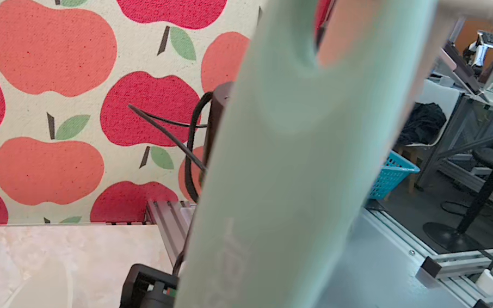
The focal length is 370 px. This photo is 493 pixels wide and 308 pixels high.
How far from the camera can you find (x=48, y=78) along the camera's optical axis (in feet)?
1.721

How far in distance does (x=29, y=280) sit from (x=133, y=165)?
277 millimetres

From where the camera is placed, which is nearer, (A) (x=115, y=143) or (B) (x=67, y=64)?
(B) (x=67, y=64)

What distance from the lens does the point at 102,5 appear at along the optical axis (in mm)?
524

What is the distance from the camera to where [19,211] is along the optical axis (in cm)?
59.0

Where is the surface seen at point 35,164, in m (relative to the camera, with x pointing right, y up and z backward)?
(-0.364, -0.016, -0.569)

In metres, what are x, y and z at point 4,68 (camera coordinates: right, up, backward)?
(-0.362, 0.122, -0.489)

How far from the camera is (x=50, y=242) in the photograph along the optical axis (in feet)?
1.729

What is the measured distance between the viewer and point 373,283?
0.720 m

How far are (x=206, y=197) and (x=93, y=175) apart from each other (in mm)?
642

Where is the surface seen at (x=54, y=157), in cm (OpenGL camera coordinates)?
(-33.4, -0.4, -57.9)

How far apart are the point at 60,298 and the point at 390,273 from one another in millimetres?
610

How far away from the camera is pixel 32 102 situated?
20.76 inches

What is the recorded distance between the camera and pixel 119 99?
595 millimetres

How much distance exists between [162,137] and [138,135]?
45 mm

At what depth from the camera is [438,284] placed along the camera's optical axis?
782 millimetres

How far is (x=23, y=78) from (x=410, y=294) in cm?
74.4

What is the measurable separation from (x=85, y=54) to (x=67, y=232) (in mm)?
275

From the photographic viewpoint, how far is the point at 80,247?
54.0cm
